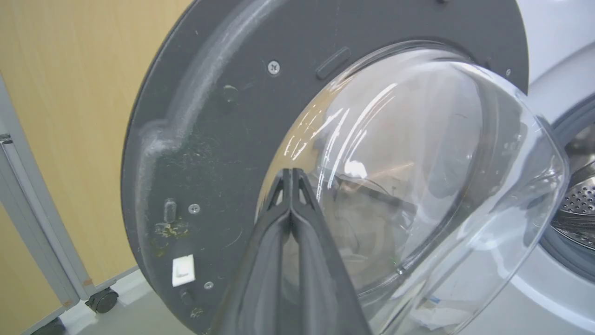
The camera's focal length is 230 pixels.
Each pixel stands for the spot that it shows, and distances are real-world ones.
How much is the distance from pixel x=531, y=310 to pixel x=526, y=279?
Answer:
About 56 mm.
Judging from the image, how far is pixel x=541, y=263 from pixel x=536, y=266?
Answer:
About 9 mm.
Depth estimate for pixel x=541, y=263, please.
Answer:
About 362 mm.
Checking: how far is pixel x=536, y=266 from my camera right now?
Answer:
About 367 mm.
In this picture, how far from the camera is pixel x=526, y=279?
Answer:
About 379 mm.
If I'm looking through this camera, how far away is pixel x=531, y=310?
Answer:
About 375 mm.
